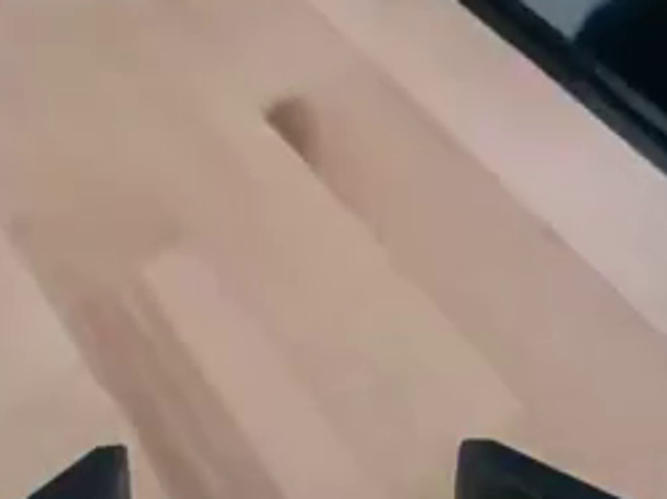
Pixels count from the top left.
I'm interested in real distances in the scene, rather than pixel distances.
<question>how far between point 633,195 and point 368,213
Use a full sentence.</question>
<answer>The distance of point 633,195 from point 368,213 is about 0.083 m.</answer>
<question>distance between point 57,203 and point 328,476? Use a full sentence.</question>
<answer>The straight-line distance between point 57,203 and point 328,476 is 0.124 m.</answer>
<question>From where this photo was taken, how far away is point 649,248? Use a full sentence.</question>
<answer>Point 649,248 is at a depth of 0.274 m.</answer>
